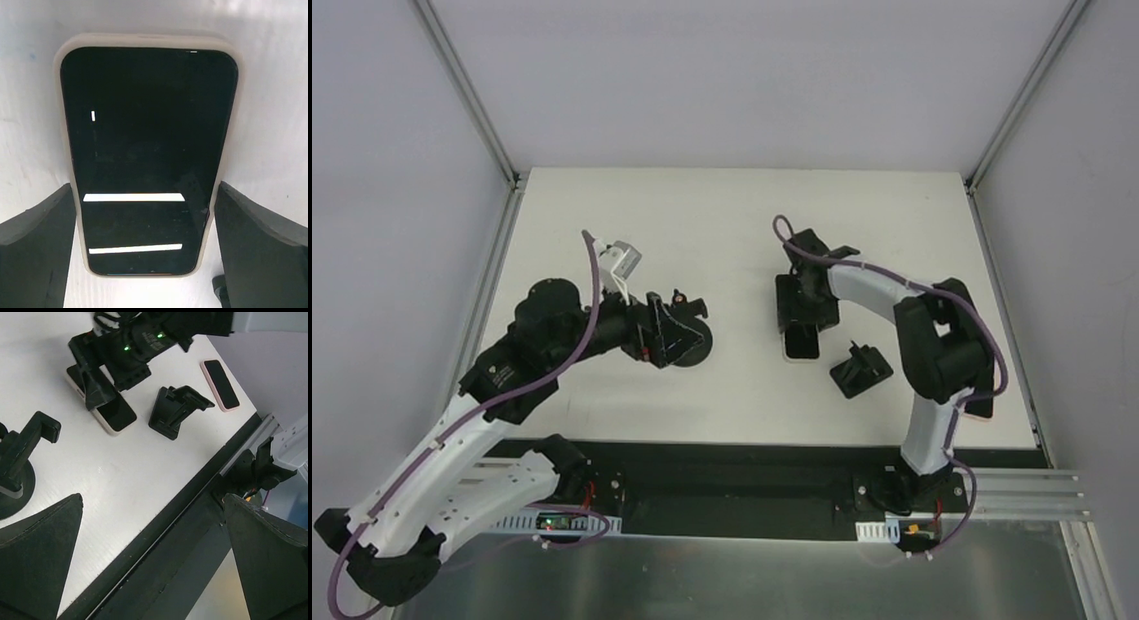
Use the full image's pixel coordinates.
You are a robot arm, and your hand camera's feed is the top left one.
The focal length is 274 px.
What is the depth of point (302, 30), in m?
0.106
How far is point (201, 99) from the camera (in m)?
0.108
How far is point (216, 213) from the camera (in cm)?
13.5
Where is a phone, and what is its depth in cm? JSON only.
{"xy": [147, 138], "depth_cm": 11.7}
